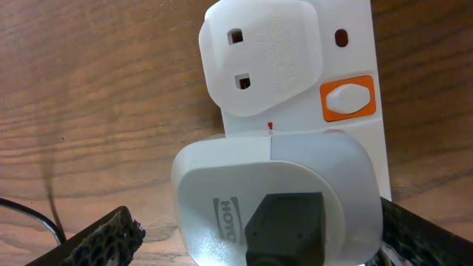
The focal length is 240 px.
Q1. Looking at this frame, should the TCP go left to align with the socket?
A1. No

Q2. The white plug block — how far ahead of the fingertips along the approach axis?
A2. Along the gripper's pointing direction, the white plug block lies ahead of the fingertips by 0.029 m.

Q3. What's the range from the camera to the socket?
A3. The camera sees the socket at a depth of 0.093 m.

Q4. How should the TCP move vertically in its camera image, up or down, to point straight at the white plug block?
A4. Going by the hand-eye camera, the hand must shift toward the white plug block up.

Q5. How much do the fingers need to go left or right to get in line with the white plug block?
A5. Relative to the jaws, the side-to-side position of the white plug block is 0.010 m right.

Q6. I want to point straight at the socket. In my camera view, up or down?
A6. For the jaws to point directly at the socket, the camera frame direction is up.

